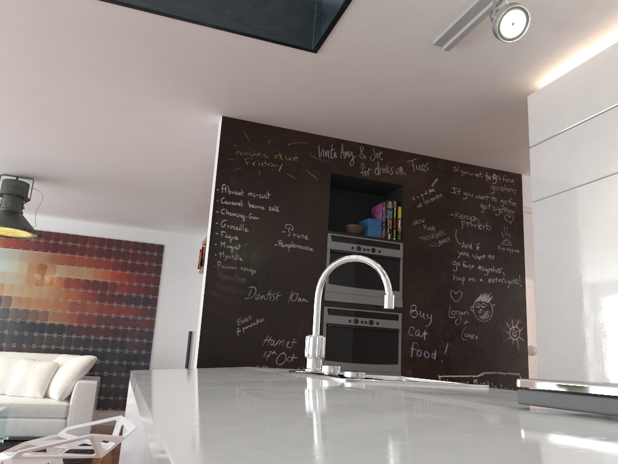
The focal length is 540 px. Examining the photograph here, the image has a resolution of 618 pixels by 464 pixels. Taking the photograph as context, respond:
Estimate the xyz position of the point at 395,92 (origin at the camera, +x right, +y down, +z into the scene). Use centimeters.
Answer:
(51, -82, 316)

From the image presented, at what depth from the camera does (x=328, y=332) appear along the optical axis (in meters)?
3.55

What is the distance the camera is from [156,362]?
6.92 m

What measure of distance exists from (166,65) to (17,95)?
1202 millimetres

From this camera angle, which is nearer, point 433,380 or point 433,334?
point 433,380

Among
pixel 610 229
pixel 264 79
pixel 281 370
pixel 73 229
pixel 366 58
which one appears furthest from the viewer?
pixel 73 229

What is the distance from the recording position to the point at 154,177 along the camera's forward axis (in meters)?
5.01

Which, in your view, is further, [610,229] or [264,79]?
[264,79]

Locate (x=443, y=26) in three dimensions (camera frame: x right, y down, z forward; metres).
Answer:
(0.63, -0.97, 2.52)

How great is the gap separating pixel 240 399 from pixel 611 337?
6.46 feet

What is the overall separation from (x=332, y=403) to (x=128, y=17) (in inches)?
93.1

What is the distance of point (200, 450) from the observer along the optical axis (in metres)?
0.47

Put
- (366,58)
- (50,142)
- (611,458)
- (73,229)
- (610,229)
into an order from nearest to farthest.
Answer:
(611,458) < (610,229) < (366,58) < (50,142) < (73,229)

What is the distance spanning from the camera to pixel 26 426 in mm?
5075

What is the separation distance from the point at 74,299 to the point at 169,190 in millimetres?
2440

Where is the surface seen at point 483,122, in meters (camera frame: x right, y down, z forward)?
(1.13, -0.71, 3.49)

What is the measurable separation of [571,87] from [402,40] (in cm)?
88

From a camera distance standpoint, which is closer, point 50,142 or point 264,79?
point 264,79

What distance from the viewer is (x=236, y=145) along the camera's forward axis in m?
3.60

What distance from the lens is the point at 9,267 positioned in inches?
259

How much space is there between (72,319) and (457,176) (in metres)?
5.06

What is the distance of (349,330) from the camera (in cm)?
360

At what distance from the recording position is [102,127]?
155 inches
